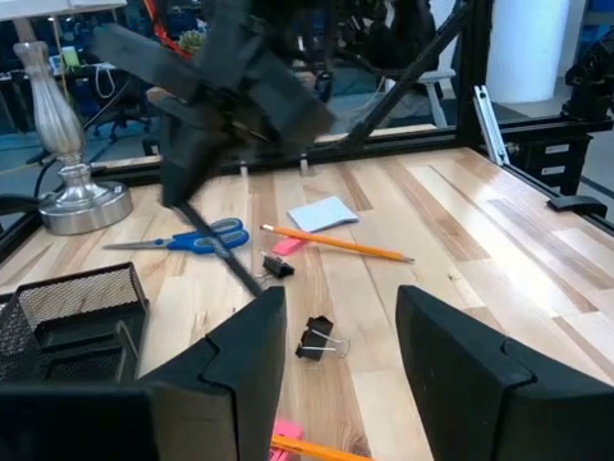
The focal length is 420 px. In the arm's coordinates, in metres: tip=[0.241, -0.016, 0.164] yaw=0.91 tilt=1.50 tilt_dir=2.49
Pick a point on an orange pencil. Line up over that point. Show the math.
Orange pencil: pixel (284, 231)
Spot straight below the gripper: below the picture
Gap right in the picture ≈ -0.052 m
Gap up in the picture ≈ 0.379 m
Picture right, in the arm's axes = (cos(yaw), sin(yaw)) = (cos(0.91), sin(0.91)) = (0.614, 0.790)
Picture up, in the arm's axes = (-sin(yaw), cos(yaw)) = (-0.790, 0.614)
Move = gap right × picture right + gap up × picture up = -0.052 × (0.614, 0.790) + 0.379 × (-0.790, 0.614) = (-0.331, 0.192) m
Goal = tip + move = (0.241, -0.016) + (-0.331, 0.192) = (-0.090, 0.176) m
Distance to move = √((-0.331)² + 0.192²) = 0.383 m
Lined up before moving (within 0.02 m)? 0.383 ≥ 0.02, so no
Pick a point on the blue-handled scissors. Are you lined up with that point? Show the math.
Blue-handled scissors: pixel (188, 241)
Spot straight below the gripper: below the picture
Gap right in the picture ≈ -0.171 m
Gap up in the picture ≈ 0.368 m
Picture right, in the arm's axes = (cos(yaw), sin(yaw)) = (cos(0.91), sin(0.91)) = (0.614, 0.790)
Picture up, in the arm's axes = (-sin(yaw), cos(yaw)) = (-0.790, 0.614)
Move = gap right × picture right + gap up × picture up = -0.171 × (0.614, 0.790) + 0.368 × (-0.790, 0.614) = (-0.396, 0.091) m
Goal = tip + move = (0.241, -0.016) + (-0.396, 0.091) = (-0.155, 0.075) m
Distance to move = √((-0.396)² + 0.091²) = 0.406 m
Lined up (within 0.02 m)? 0.406 ≥ 0.02, so no
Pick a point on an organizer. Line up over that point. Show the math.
Organizer: pixel (56, 333)
Spot straight below the gripper: below the picture
Gap right in the picture ≈ -0.260 m
Gap up in the picture ≈ 0.219 m
Picture right, in the arm's axes = (cos(yaw), sin(yaw)) = (cos(0.91), sin(0.91)) = (0.614, 0.790)
Picture up, in the arm's axes = (-sin(yaw), cos(yaw)) = (-0.790, 0.614)
Move = gap right × picture right + gap up × picture up = -0.260 × (0.614, 0.790) + 0.219 × (-0.790, 0.614) = (-0.333, -0.071) m
Goal = tip + move = (0.241, -0.016) + (-0.333, -0.071) = (-0.092, -0.087) m
Distance to move = √((-0.333)² + (-0.071)²) = 0.340 m
Lined up before moving (within 0.02 m)? 0.340 ≥ 0.02, so no
